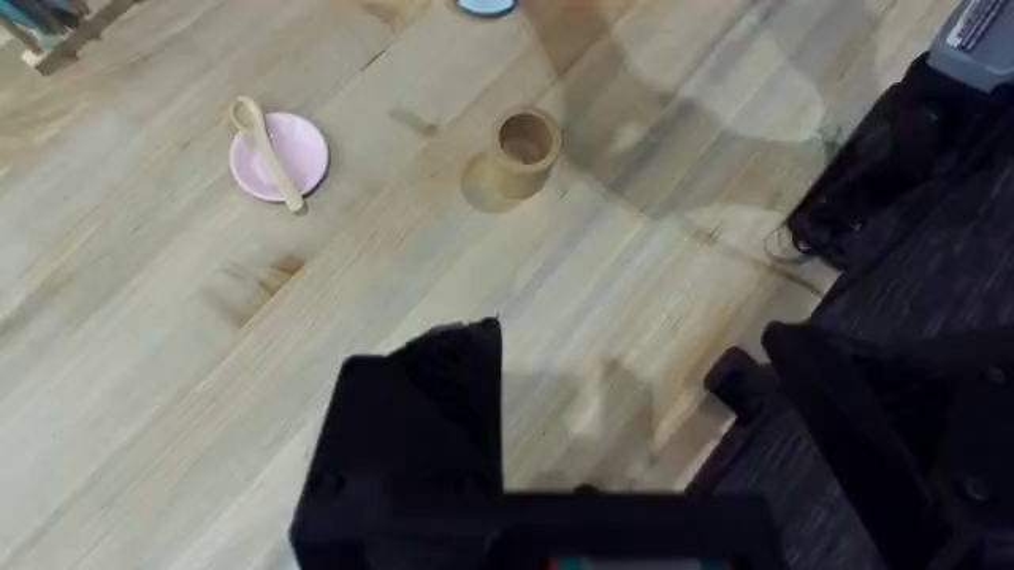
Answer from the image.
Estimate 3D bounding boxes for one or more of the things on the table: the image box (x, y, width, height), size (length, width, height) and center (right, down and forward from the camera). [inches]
wooden cup: [480, 108, 82, 92]; [2.6, 2.2, 2.4]; [0.4, -4.2, 19.2] in

